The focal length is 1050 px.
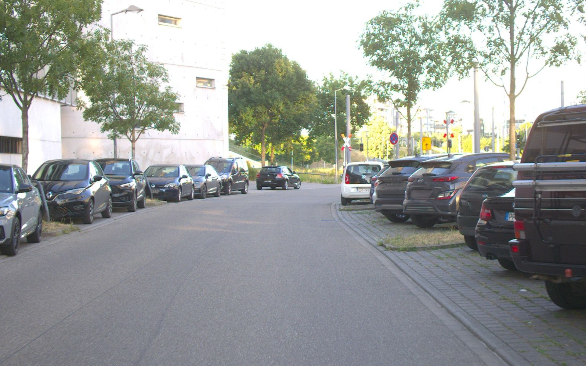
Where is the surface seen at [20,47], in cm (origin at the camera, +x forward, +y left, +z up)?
(2037, 527, 255)

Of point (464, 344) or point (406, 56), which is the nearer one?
point (464, 344)

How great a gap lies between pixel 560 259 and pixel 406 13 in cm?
2645

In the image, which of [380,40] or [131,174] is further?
[380,40]

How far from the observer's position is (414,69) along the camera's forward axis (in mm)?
33681

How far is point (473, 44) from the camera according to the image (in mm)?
19089

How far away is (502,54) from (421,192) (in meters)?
4.12

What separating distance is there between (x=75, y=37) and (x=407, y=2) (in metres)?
14.3

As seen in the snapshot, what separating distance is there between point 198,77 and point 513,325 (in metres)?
49.1

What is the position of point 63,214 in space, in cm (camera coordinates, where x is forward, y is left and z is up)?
(2462, 535, -82)

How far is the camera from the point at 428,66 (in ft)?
108

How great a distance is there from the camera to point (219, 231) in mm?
22556

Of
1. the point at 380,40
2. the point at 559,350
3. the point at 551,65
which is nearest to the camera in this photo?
the point at 559,350

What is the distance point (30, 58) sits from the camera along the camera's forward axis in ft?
67.1

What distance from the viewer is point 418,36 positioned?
34.0m

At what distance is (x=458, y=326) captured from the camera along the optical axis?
9.78 m

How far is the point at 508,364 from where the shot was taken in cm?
808

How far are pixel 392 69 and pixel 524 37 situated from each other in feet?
46.4

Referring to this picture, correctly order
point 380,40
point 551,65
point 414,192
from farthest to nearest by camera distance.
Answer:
point 380,40
point 414,192
point 551,65

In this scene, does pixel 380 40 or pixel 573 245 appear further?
pixel 380 40

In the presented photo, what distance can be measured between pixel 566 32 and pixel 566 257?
1101cm

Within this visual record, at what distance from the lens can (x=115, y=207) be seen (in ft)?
90.4

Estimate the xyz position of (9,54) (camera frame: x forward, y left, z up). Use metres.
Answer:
(20.51, 5.53, 2.43)
